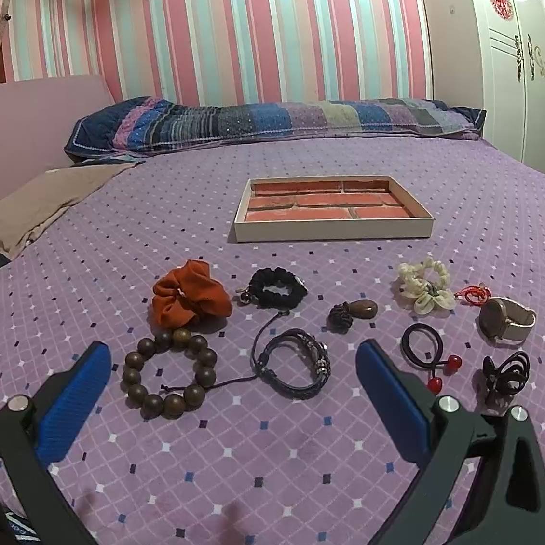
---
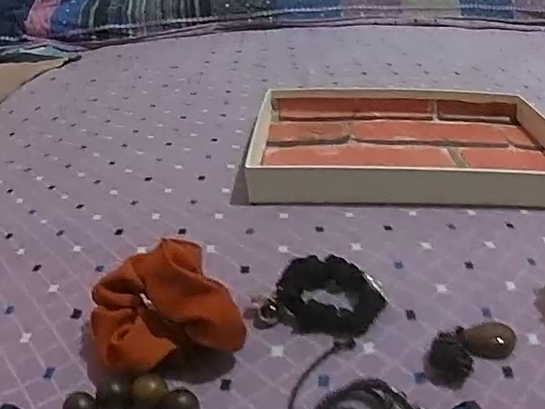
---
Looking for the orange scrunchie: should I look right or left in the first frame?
left
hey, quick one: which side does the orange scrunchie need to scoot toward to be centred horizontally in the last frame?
right
